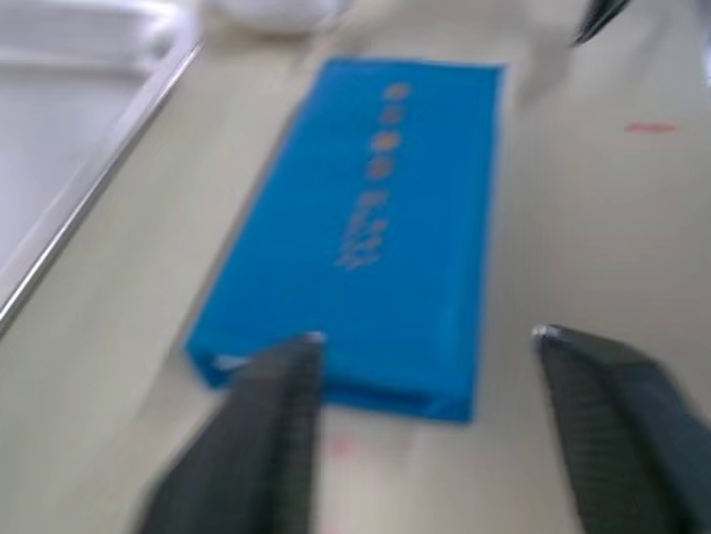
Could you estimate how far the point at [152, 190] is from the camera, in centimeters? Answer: The point at [152, 190] has a depth from the camera of 27.0 centimeters.
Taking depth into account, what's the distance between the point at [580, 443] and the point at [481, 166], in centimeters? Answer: A string stretched from the point at [580, 443] to the point at [481, 166] would measure 16.3 centimeters.
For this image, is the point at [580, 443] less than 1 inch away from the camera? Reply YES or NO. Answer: NO
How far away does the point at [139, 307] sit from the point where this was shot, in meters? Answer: From the viewpoint of this photo, the point at [139, 307] is 0.224 meters away.
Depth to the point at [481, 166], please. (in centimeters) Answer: In camera coordinates, the point at [481, 166] has a depth of 23.2 centimeters.
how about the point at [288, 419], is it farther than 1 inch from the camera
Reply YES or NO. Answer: YES
